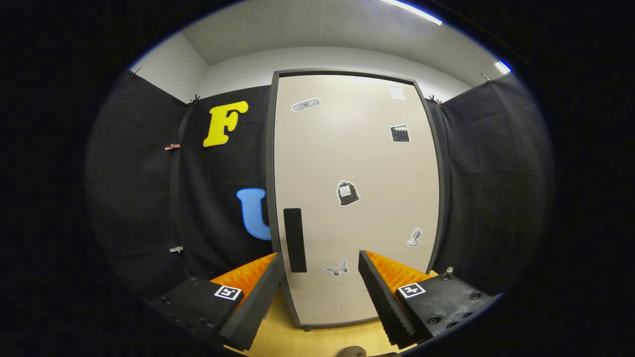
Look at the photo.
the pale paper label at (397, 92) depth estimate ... 297 mm
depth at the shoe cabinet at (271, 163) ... 285 mm
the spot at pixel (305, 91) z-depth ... 294 mm
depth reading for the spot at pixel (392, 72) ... 920 mm
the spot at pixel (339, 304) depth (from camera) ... 285 mm
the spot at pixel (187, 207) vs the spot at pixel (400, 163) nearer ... The spot at pixel (400, 163)
